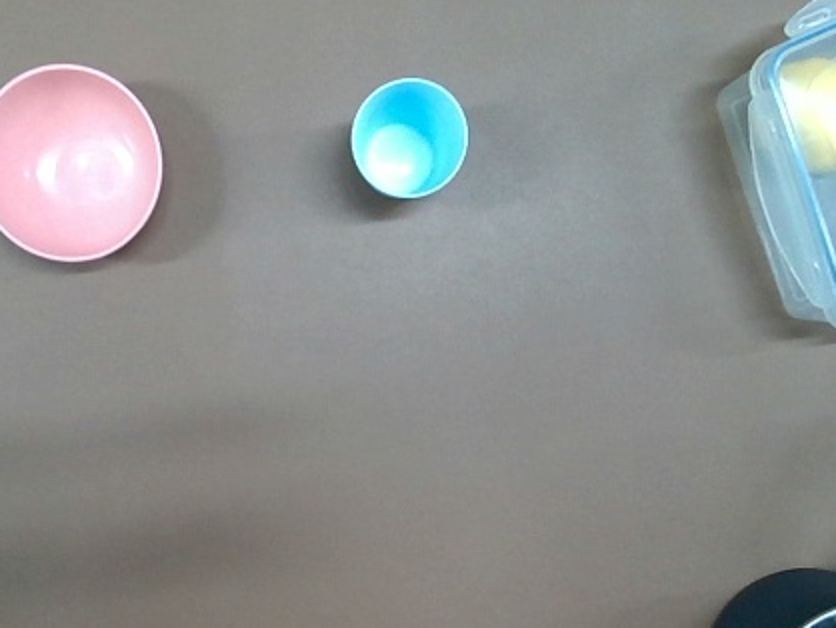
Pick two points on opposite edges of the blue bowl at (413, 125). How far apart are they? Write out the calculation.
Actual size ≈ 8.6 cm
Edge pixels: (410, 79), (410, 199)
Size in pixels = 199 - 79 = 120 px
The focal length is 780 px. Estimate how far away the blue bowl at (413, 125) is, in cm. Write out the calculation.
Depth = focal length * actual size / size in pixels = 780 * 8.6 / 120 = 55.9 cm
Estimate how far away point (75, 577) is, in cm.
64.3
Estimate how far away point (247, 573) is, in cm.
63.9
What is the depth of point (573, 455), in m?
0.618
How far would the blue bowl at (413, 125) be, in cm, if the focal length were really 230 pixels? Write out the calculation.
Depth = focal length * actual size / size in pixels = 230 * 8.6 / 120 = 16.5 cm
